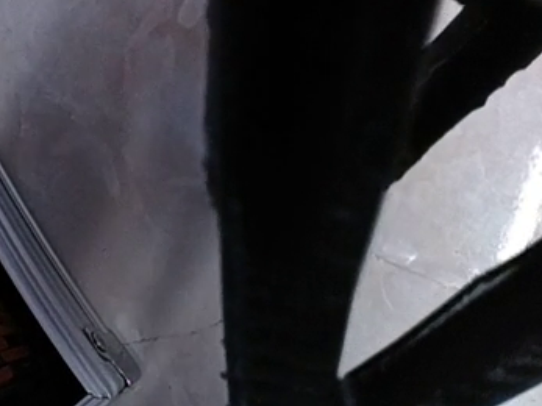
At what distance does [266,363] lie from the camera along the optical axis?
0.048 metres

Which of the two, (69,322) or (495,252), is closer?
(69,322)

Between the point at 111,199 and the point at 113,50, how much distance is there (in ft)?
0.154

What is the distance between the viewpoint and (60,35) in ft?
0.549

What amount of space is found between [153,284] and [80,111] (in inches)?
2.28

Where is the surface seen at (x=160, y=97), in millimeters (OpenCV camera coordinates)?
(-34, -32, 163)

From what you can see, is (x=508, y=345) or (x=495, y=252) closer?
(x=508, y=345)

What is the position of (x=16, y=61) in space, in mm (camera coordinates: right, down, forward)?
(-85, -47, 167)

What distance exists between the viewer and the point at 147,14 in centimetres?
16.7

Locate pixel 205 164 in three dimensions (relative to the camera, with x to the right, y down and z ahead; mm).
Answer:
(-19, -11, 160)

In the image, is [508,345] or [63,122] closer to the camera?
[508,345]

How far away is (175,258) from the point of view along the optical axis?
157mm

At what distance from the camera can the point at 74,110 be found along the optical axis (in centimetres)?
16.4

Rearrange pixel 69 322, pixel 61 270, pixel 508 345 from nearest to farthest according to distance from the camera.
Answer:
1. pixel 508 345
2. pixel 69 322
3. pixel 61 270

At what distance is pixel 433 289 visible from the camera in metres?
0.154

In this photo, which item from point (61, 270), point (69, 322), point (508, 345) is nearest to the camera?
point (508, 345)

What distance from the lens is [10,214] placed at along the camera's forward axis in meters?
0.142

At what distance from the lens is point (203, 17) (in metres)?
0.166

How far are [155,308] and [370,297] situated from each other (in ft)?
0.204

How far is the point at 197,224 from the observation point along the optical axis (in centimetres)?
15.8

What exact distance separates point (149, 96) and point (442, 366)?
0.136 meters

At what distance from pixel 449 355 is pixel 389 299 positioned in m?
0.108
